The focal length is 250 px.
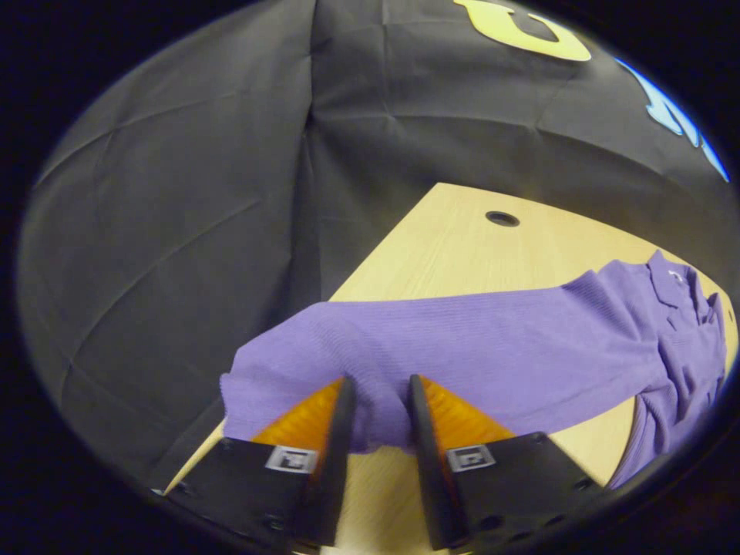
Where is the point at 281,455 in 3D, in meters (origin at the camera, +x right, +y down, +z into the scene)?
(-0.032, 0.069, 0.060)

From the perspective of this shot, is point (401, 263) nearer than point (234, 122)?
Yes

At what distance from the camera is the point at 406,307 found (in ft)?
0.64

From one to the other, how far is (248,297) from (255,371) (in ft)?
1.80

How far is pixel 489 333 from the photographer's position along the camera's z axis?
0.566 ft

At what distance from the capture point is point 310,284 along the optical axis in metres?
0.86

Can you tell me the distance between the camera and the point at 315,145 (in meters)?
0.65

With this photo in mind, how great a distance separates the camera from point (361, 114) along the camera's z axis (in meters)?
0.53

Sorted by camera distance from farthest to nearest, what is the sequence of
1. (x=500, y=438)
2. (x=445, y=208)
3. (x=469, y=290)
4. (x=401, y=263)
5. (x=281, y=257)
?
(x=281, y=257)
(x=445, y=208)
(x=401, y=263)
(x=469, y=290)
(x=500, y=438)

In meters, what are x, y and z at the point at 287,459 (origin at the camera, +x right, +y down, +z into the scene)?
(-0.029, 0.070, 0.058)

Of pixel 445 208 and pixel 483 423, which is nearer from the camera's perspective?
pixel 483 423

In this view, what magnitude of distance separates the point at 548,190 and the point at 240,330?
874 mm

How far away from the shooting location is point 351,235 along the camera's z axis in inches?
31.62

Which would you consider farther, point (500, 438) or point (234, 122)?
point (234, 122)

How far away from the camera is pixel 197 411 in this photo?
0.48m

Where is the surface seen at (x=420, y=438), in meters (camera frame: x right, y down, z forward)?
(0.019, 0.074, 0.078)

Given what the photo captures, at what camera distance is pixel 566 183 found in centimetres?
36.6

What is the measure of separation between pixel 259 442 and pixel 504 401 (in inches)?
5.75

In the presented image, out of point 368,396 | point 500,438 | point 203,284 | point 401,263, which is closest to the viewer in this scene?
point 500,438

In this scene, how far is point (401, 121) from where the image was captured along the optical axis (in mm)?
497

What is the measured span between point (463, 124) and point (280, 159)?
1.573ft

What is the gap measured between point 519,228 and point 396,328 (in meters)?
0.30

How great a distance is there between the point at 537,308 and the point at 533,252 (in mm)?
136
